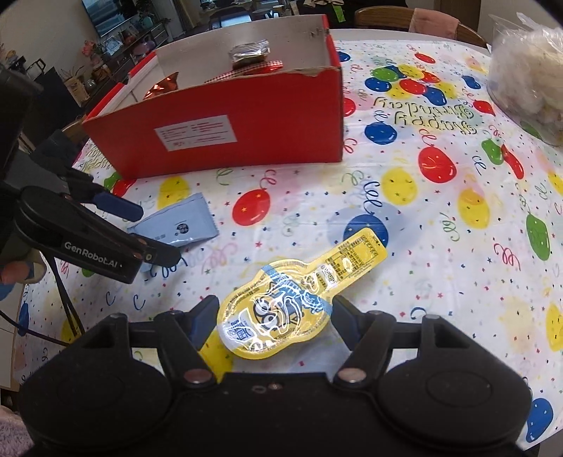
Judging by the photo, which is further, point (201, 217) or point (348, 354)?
point (201, 217)

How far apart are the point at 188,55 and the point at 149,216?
28.8 centimetres

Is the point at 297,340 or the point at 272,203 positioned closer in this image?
the point at 297,340

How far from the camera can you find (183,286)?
22.1 cm

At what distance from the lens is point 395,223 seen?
211 mm

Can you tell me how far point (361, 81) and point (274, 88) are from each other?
0.762 feet

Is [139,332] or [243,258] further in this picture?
[243,258]

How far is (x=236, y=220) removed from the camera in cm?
24.4

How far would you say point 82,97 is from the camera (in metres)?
1.716

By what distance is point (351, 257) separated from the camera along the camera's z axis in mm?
155

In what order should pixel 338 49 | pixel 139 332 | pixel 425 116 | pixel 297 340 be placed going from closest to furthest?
1. pixel 139 332
2. pixel 297 340
3. pixel 425 116
4. pixel 338 49

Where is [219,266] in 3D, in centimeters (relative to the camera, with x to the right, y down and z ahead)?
(-5.0, 2.4, 22.4)

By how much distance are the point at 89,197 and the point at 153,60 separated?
287mm

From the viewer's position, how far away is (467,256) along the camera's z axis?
18.2cm

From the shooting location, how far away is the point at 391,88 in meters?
0.312

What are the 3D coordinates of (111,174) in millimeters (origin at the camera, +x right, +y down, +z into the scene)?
(-247, -97, 327)

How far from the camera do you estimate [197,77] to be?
14.46 inches

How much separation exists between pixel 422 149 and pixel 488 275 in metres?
0.152

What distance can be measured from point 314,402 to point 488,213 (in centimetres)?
25.5

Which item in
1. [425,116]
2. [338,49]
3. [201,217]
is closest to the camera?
[201,217]

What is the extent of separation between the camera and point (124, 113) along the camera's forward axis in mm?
204

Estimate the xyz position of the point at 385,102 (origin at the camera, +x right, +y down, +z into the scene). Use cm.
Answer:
(14.6, -18.5, 29.6)

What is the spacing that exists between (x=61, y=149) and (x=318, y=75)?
2.167ft
